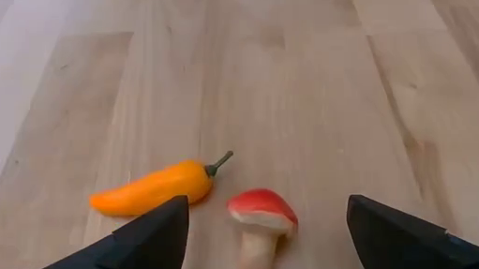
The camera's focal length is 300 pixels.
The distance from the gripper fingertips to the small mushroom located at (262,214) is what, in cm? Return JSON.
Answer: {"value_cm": 0.9}
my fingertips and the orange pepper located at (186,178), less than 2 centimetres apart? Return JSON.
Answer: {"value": false}
